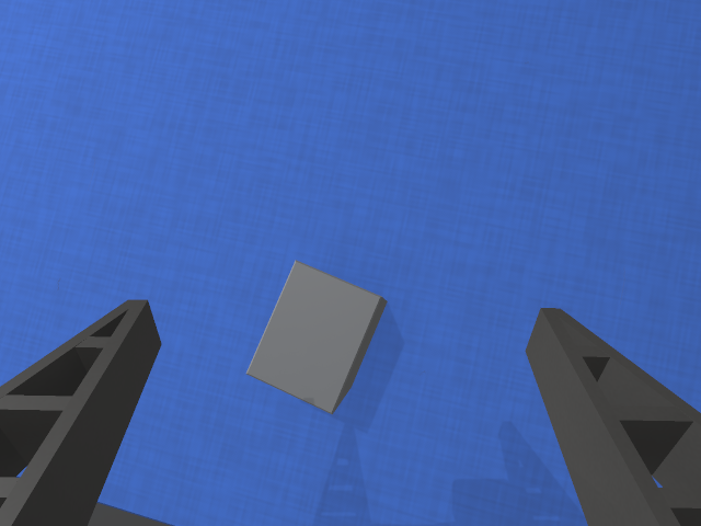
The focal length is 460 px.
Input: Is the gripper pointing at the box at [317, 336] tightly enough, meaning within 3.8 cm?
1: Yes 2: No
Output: 2
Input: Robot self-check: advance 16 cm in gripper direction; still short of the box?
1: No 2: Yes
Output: 1
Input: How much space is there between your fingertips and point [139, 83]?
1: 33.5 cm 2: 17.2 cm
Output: 1
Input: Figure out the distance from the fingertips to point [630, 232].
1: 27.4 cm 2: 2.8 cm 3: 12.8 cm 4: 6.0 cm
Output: 1
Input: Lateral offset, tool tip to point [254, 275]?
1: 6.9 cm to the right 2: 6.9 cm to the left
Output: 2
